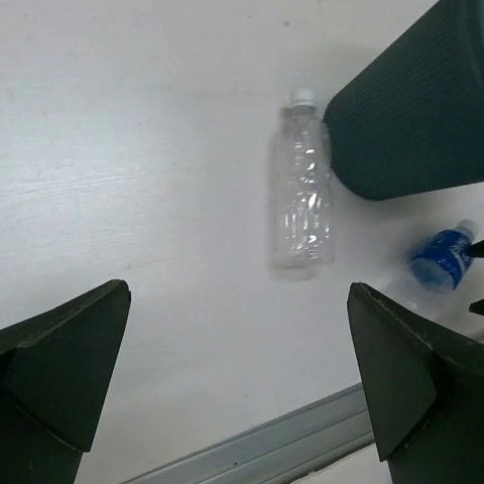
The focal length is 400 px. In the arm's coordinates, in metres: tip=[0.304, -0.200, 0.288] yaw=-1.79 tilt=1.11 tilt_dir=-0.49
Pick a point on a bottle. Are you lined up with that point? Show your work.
Bottle: at (304, 229)
Where the gripper would land if lowered vertically: (115, 301)
Gap right in the picture ≈ 0.219 m
Gap up in the picture ≈ 0.091 m
Picture right, in the arm's axes = (cos(yaw), sin(yaw)) = (cos(-1.79), sin(-1.79)) = (-0.217, -0.976)
Picture up, in the arm's axes = (-sin(yaw), cos(yaw)) = (0.976, -0.217)
Move = gap right × picture right + gap up × picture up = 0.219 × (-0.217, -0.976) + 0.091 × (0.976, -0.217) = (0.041, -0.233) m
Goal = tip + move = (0.304, -0.200) + (0.041, -0.233) = (0.345, -0.433) m
Distance to move = √(0.041² + (-0.233)²) = 0.237 m
Lined up (within 0.02 m)? 0.237 ≥ 0.02, so no
